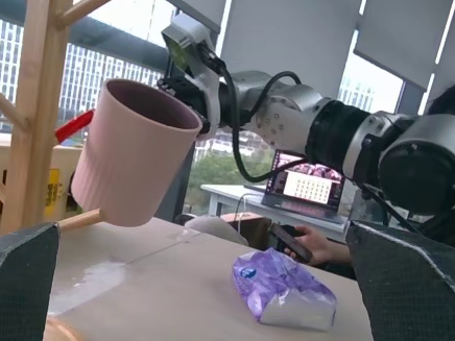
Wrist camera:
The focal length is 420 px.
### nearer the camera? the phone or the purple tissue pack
the purple tissue pack

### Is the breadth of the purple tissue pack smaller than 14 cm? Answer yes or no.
yes

